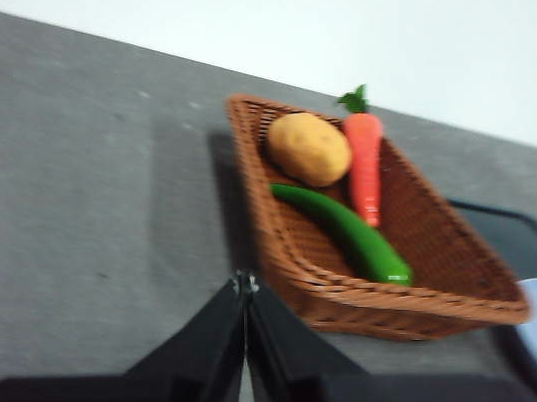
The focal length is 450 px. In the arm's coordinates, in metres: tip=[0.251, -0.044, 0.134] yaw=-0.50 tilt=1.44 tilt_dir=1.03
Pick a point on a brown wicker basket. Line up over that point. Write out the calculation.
Brown wicker basket: pixel (479, 301)
Where the gripper would land: below the picture
Gap right in the picture ≈ 0.174 m
Gap up in the picture ≈ 0.119 m
Picture right, in the arm's axes = (cos(yaw), sin(yaw)) = (cos(-0.50), sin(-0.50)) = (0.878, -0.479)
Picture up, in the arm's axes = (-sin(yaw), cos(yaw)) = (0.479, 0.878)
Move = gap right × picture right + gap up × picture up = 0.174 × (0.878, -0.479) + 0.119 × (0.479, 0.878) = (0.210, 0.021) m
New position = tip + move = (0.251, -0.044) + (0.210, 0.021) = (0.461, -0.023) m
Distance to move = √(0.210² + 0.021²) = 0.211 m
Lined up before moving (within 0.02 m)? 0.211 ≥ 0.02, so no
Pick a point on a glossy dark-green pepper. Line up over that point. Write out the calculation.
Glossy dark-green pepper: pixel (343, 233)
Where the gripper would land: below the picture
Gap right in the picture ≈ 0.112 m
Gap up in the picture ≈ 0.208 m
Picture right, in the arm's axes = (cos(yaw), sin(yaw)) = (cos(-0.50), sin(-0.50)) = (0.878, -0.479)
Picture up, in the arm's axes = (-sin(yaw), cos(yaw)) = (0.479, 0.878)
Move = gap right × picture right + gap up × picture up = 0.112 × (0.878, -0.479) + 0.208 × (0.479, 0.878) = (0.198, 0.129) m
New position = tip + move = (0.251, -0.044) + (0.198, 0.129) = (0.449, 0.085) m
Distance to move = √(0.198² + 0.129²) = 0.236 m
Lined up before moving (within 0.02 m)? 0.236 ≥ 0.02, so no
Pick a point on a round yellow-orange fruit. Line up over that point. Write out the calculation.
Round yellow-orange fruit: pixel (308, 148)
Where the gripper would land: below the picture
Gap right in the picture ≈ 0.082 m
Gap up in the picture ≈ 0.299 m
Picture right, in the arm's axes = (cos(yaw), sin(yaw)) = (cos(-0.50), sin(-0.50)) = (0.878, -0.479)
Picture up, in the arm's axes = (-sin(yaw), cos(yaw)) = (0.479, 0.878)
Move = gap right × picture right + gap up × picture up = 0.082 × (0.878, -0.479) + 0.299 × (0.479, 0.878) = (0.215, 0.223) m
New position = tip + move = (0.251, -0.044) + (0.215, 0.223) = (0.466, 0.179) m
Distance to move = √(0.215² + 0.223²) = 0.310 m
Lined up before moving (within 0.02 m)? 0.310 ≥ 0.02, so no
